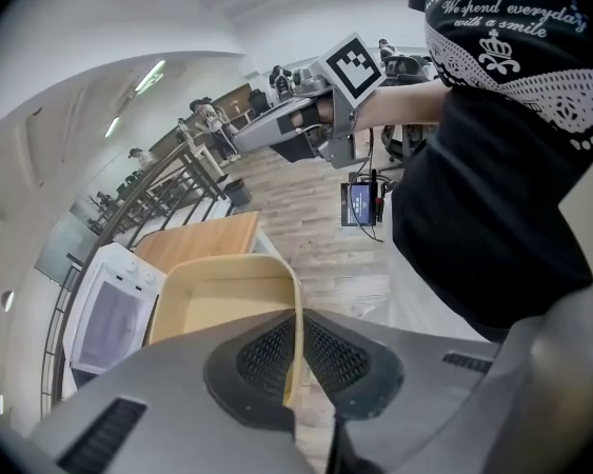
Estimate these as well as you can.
From where the picture was taken, the surface at (258,186) is about 2.15 m away.
The surface at (324,219) sits 1.44 m from the camera.
The real-world distance between the surface at (258,186) and the surface at (263,251) is approximately 1.70 m.
The 3D distance between the surface at (290,293) and the surface at (184,234) comes to 0.75 m.
The z-distance from the camera to the surface at (263,251) is 0.68 m.
Measured from the camera, the surface at (290,293) is 0.15 m away.
The segment joining the surface at (273,92) and the surface at (301,170) has a length of 2.95 m.
